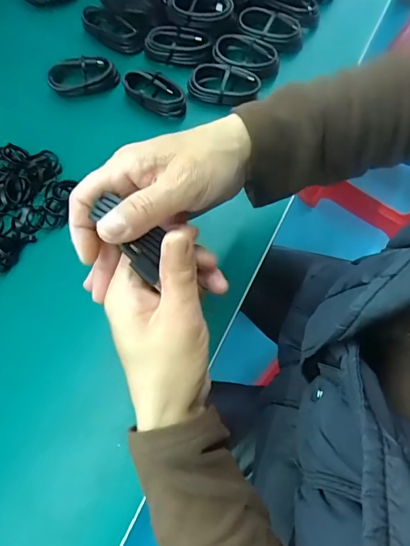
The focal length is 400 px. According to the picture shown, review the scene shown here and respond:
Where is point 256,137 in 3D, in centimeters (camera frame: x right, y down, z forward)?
(3.4, -8.9, 26.2)

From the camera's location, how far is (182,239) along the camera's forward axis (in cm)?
22.6

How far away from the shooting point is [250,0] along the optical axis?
45.3 cm

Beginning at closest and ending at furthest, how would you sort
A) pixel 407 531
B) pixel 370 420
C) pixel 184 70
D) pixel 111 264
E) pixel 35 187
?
pixel 407 531 < pixel 370 420 < pixel 111 264 < pixel 35 187 < pixel 184 70

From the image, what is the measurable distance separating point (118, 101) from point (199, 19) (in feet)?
0.401

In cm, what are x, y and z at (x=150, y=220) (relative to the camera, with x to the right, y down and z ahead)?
(-3.2, -3.1, 23.2)

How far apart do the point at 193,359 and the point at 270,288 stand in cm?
41.3

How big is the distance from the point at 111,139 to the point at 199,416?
0.357 m

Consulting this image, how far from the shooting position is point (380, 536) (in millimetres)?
108

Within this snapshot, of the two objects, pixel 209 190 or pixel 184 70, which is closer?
pixel 209 190

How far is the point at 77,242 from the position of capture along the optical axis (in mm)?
254

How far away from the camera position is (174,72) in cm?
45.3

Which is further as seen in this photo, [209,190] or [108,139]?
[108,139]

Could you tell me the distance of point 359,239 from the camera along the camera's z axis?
1.075m

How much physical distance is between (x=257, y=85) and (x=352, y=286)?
0.877 feet

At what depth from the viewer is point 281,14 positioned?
1.434 ft

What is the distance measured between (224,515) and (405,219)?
937 mm

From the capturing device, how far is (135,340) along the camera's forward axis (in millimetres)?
228

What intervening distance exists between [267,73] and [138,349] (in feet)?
1.135

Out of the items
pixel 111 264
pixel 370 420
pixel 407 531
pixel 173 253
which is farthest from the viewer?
pixel 111 264

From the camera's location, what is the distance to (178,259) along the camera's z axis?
22.8 centimetres

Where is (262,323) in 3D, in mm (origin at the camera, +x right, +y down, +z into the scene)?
(91, 80, 637)

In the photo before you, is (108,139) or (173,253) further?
(108,139)
